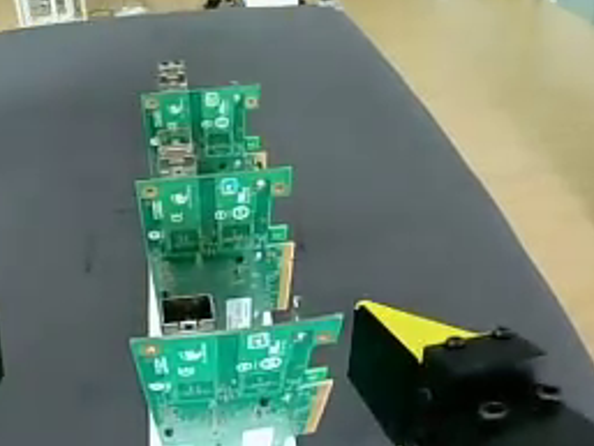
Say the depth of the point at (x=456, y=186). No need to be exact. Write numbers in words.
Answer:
Forty-three centimetres
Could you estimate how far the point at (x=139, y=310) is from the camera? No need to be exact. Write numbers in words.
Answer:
Thirty-two centimetres
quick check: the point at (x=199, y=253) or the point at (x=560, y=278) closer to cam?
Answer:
The point at (x=199, y=253)
